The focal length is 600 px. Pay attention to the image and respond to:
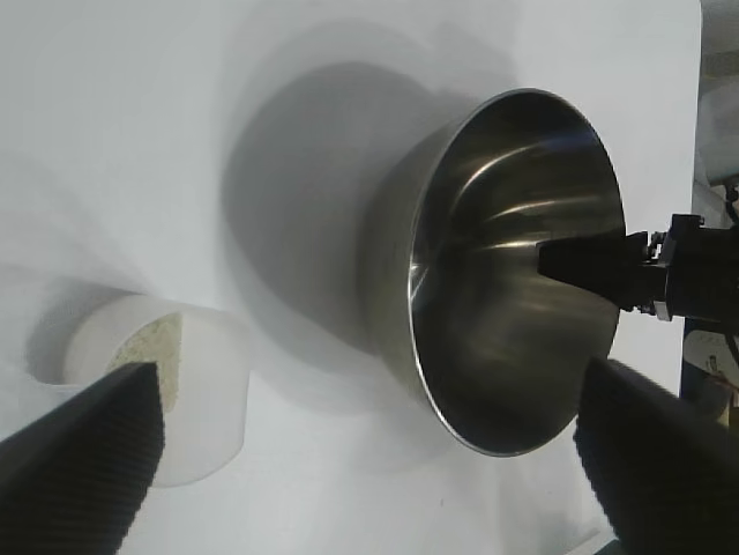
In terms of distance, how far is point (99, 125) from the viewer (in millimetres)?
288

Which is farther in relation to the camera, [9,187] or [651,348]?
[651,348]

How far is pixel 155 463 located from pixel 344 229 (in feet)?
0.873

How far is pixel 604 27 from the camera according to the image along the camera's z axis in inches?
20.69

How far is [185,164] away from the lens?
1.014ft

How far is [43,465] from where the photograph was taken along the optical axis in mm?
83

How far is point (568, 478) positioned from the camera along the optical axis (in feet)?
1.812

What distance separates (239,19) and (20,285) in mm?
176

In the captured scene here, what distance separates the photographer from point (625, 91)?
552 millimetres

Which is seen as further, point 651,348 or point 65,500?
point 651,348

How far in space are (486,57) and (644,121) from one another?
0.224 metres

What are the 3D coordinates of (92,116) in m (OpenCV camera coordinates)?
(-0.135, -0.069, 0.286)

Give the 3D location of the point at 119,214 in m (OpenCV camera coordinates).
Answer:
(-0.123, -0.023, 0.288)

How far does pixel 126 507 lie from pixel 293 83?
11.28 inches

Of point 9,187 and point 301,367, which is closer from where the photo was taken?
point 9,187

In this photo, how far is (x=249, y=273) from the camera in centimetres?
33.3

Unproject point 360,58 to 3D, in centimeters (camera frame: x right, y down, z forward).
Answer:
(-1.0, -12.7, 37.3)

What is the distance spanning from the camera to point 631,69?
55.7cm

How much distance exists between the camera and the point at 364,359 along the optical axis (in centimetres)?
38.8

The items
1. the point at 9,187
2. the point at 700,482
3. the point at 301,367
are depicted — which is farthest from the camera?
the point at 301,367

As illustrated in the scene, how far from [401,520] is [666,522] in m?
0.361

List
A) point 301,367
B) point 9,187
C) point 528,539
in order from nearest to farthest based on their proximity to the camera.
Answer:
point 9,187 → point 301,367 → point 528,539

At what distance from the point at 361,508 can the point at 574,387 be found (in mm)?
162
